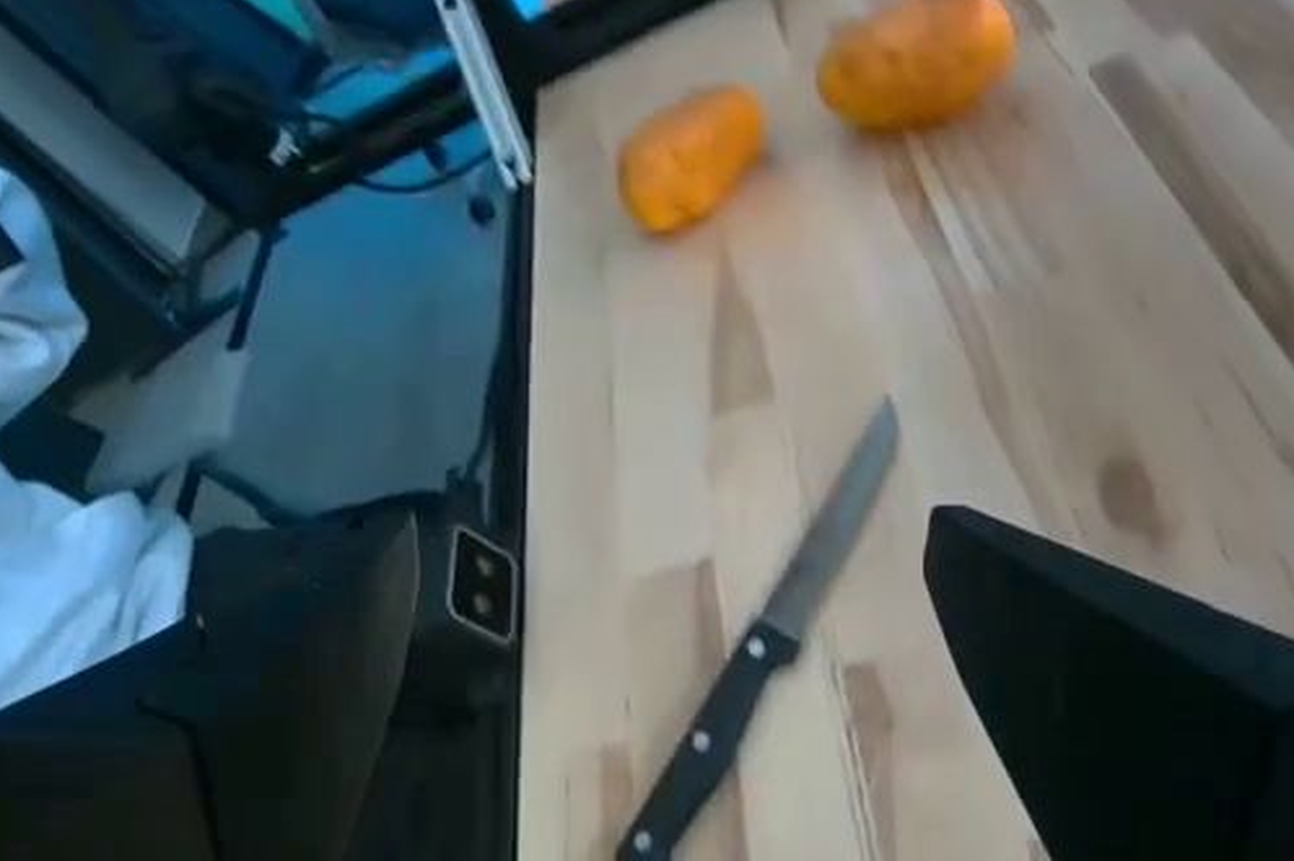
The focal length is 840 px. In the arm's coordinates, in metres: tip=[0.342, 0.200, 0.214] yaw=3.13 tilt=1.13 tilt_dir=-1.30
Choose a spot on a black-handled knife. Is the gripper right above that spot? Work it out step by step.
Black-handled knife: pixel (766, 652)
Going straight down, the gripper lands at: (1018, 852)
Error right in the image: about -0.067 m
Error up in the image: about 0.071 m
Image right, in the arm's axes = (cos(yaw), sin(yaw)) = (cos(3.13), sin(3.13)) = (-1.000, 0.012)
Image up, in the arm's axes = (-sin(yaw), cos(yaw)) = (-0.012, -1.000)
Move = error right * image right + error up * image up = -0.067 * (-1.000, 0.012) + 0.071 * (-0.012, -1.000) = (0.066, -0.072) m
New position = tip + move = (0.342, 0.200) + (0.066, -0.072) = (0.408, 0.128) m
Distance to move = sqrt(0.066^2 + (-0.072)^2) = 0.098 m
Lined up (within 0.02 m)? 0.098 >= 0.02, so no
